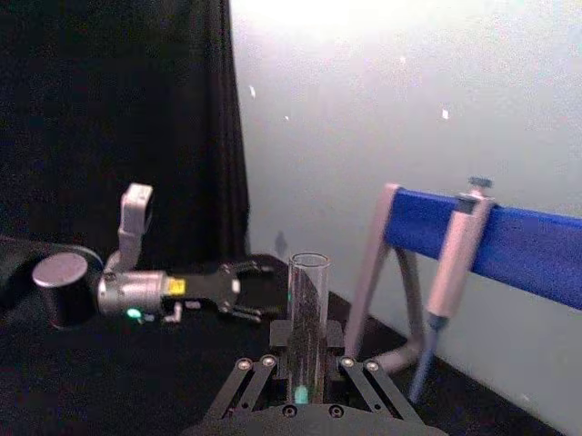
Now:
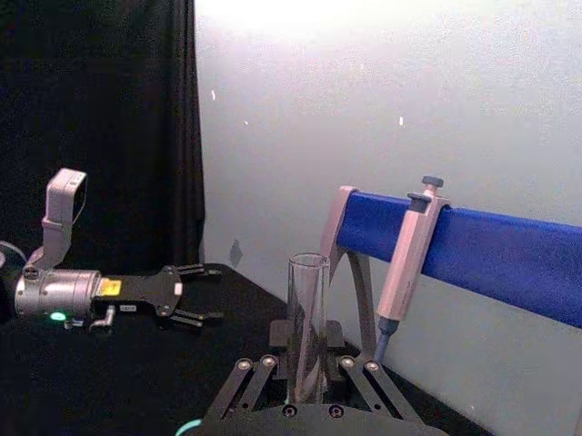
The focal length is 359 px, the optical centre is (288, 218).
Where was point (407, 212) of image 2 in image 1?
[453, 212]
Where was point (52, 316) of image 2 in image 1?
[128, 312]
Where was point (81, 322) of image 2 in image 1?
[152, 317]
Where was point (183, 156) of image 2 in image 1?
[226, 152]
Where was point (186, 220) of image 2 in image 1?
[232, 213]
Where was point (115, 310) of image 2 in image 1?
[181, 307]
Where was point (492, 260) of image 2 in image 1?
[544, 260]
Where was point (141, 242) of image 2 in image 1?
[191, 235]
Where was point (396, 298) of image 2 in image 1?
[446, 296]
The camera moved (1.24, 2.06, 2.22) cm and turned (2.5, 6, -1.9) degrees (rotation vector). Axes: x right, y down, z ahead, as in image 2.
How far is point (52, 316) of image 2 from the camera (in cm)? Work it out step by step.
Match in image 1: (128, 312)
Lens distortion: small
Without the rotation = (128, 312) rotated by (-2.5, -6, 1.9) degrees = (75, 328)
Parallax in x = 75 − 52 = 23 px
Pixels from centre = 75 − 288 = -213 px
Depth = (focal length × move right − pixels from centre × move ahead) / parallax = (359 × 1.24 − (-213) × 2.22) / 23 = (445.16 − (-472.86)) / 23 = 918.02 / 23 = 39.9 cm
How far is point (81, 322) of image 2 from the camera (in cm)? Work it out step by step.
Match in image 1: (152, 317)
Lens distortion: small
Without the rotation = (152, 317) rotated by (-2.5, -6, 1.9) degrees = (101, 334)
Parallax in x = 101 − 81 = 20 px
Pixels from centre = 101 − 288 = -187 px
Depth = (focal length × move right − pixels from centre × move ahead) / parallax = (359 × 1.24 − (-187) × 2.22) / 20 = (445.16 − (-415.14)) / 20 = 860.3 / 20 = 43.0 cm
